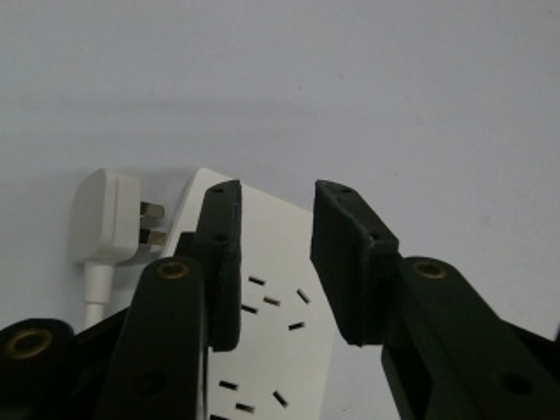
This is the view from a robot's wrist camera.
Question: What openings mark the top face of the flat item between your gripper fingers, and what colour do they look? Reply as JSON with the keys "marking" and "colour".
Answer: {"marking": "short narrow slots in groups", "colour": "black"}

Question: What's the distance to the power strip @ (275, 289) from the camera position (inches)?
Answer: roughly 6.7 inches

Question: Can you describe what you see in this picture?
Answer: Two dark gripper fingers reach over a white power strip with a white plug lying beside it on a plain pale surface.

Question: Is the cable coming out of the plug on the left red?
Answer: No, it's white.

